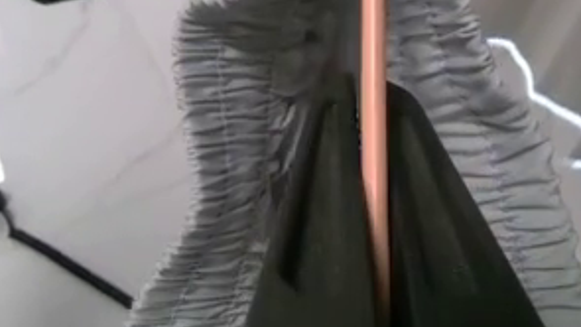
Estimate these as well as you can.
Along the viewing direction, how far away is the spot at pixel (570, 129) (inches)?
It's roughly 54in from the lens.
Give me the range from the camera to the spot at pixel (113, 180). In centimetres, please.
Close to 126cm.
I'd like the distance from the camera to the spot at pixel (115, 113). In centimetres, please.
Its depth is about 134cm.
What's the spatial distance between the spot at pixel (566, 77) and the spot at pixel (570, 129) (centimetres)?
Approximately 11cm.
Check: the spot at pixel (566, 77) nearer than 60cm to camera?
no
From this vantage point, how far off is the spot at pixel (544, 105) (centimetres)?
It's about 142cm away.
